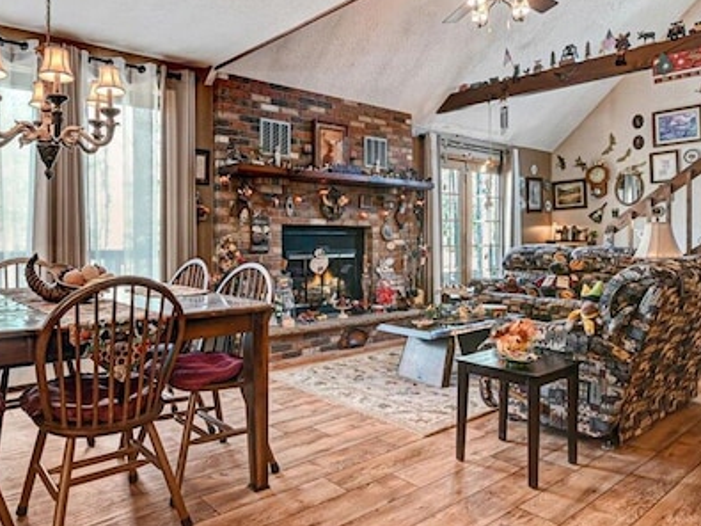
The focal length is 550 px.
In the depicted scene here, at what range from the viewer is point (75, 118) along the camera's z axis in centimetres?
392

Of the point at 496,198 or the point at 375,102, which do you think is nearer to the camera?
the point at 375,102

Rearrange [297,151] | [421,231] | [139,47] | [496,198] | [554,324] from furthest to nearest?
[496,198], [421,231], [297,151], [139,47], [554,324]

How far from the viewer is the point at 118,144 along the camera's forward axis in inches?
166

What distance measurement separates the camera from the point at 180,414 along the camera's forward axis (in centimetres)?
266

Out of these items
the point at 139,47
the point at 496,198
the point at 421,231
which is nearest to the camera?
the point at 139,47

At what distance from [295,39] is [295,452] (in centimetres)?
368

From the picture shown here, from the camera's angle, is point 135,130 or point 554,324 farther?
point 135,130

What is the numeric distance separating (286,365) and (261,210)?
1476 mm

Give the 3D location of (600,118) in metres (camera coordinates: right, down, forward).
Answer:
(3.78, -2.22, 8.52)

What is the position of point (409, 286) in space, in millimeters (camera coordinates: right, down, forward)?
(686, 275, 6680)

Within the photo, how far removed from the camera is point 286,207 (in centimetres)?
539

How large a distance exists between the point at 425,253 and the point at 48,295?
16.3ft

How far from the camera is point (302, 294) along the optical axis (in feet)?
18.7

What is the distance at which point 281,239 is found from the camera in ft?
17.7

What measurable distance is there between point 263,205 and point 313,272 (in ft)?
3.20

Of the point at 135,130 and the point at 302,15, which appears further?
the point at 135,130

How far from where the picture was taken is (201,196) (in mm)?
4784

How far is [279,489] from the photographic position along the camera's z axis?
2468 mm

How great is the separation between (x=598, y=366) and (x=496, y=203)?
18.3 feet

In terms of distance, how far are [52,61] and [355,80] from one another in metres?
3.80

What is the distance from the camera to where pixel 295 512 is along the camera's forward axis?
227 centimetres

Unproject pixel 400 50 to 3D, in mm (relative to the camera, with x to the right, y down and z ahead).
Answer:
(515, -2250, 5732)
